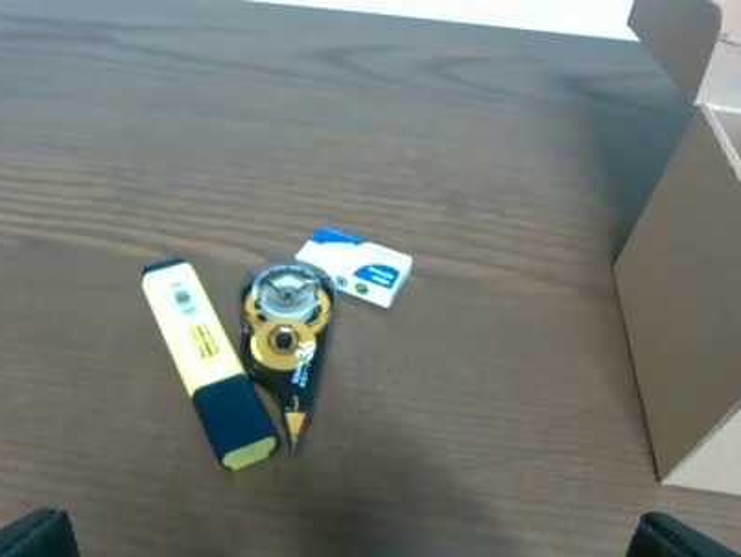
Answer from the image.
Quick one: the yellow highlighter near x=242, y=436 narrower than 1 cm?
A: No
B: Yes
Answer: A
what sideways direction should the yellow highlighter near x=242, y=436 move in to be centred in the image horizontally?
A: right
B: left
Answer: A
